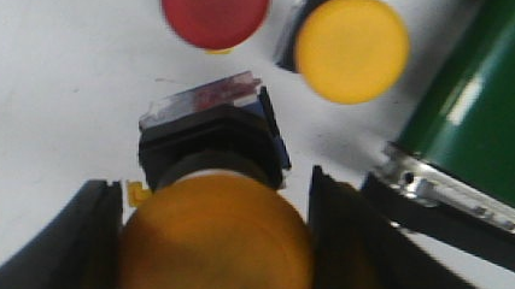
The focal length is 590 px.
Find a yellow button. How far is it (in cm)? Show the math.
Position in the image: (352, 45)
Endpoints: (312, 88), (391, 9)
Size in pixels = √((391 − 312)² + (88 − 9)²) = 112 px
Physical size ≈ 3.8 cm
Depth = focal length × physical size ÷ size in pixels = 590 × 3.8 ÷ 112 = 20.0 cm
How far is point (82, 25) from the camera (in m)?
0.276
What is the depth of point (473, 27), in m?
0.216
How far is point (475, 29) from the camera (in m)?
0.215
